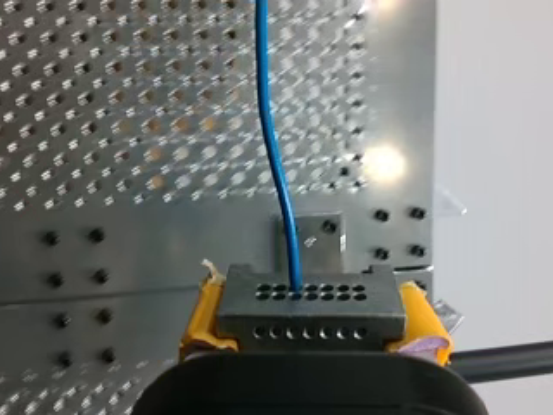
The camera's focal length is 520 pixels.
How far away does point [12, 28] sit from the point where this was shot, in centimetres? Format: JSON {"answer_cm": 35.7}
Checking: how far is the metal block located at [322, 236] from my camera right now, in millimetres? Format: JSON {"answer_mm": 391}
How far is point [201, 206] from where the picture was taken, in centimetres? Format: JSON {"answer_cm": 38.5}
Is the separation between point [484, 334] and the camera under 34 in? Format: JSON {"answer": true}
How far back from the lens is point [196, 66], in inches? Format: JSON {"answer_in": 14.6}
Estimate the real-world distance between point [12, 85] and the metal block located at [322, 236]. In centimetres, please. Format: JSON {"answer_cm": 23.6}
